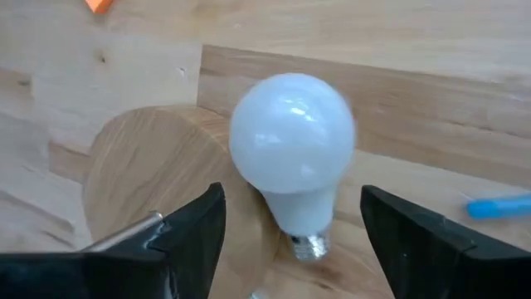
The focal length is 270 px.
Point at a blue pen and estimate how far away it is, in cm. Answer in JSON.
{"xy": [498, 206], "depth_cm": 12.5}
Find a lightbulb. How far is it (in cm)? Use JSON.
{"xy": [292, 149], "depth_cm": 10.9}
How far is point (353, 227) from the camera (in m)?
0.15
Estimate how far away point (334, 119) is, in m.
0.11
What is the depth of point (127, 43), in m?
0.19
